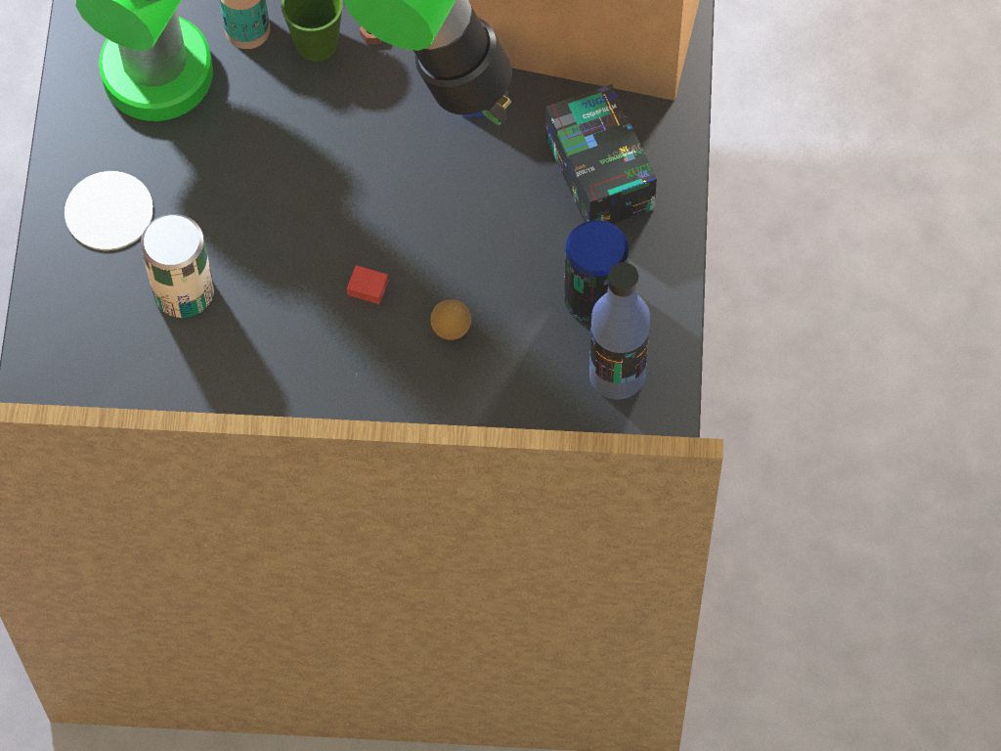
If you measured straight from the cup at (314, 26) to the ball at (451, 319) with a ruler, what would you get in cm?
Around 42 centimetres.
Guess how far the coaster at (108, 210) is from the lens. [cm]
Around 322 centimetres.
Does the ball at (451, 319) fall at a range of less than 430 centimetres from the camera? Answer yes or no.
Yes.
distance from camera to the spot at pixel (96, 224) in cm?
Around 321 centimetres.
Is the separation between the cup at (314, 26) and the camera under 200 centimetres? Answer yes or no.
No.
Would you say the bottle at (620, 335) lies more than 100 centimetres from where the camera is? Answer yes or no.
Yes.
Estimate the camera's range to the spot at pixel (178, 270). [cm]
Around 306 centimetres.
